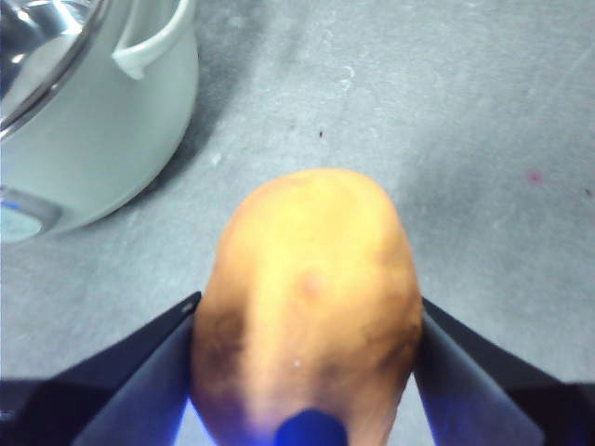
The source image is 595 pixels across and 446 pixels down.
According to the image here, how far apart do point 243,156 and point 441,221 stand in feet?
0.528

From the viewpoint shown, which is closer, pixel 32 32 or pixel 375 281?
pixel 375 281

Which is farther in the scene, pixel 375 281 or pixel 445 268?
pixel 445 268

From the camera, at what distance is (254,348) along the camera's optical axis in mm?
99

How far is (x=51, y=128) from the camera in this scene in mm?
219

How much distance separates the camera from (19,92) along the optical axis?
350 millimetres

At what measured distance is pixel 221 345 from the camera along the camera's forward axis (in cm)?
10.6

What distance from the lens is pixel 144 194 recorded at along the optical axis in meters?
0.338

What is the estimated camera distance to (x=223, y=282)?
0.109 m

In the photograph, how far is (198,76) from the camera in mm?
358

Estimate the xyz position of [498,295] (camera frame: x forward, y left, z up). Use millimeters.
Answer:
(290, -133, -51)

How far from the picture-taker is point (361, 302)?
3.91 inches

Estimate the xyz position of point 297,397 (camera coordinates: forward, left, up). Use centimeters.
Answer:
(9.6, 0.2, -4.0)

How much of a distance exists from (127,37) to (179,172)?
0.413 ft

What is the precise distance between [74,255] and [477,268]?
0.305 meters

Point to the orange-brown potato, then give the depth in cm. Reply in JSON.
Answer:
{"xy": [307, 289], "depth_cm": 9.8}

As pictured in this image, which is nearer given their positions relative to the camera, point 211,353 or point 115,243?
point 211,353

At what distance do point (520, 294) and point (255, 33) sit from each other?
0.293 meters
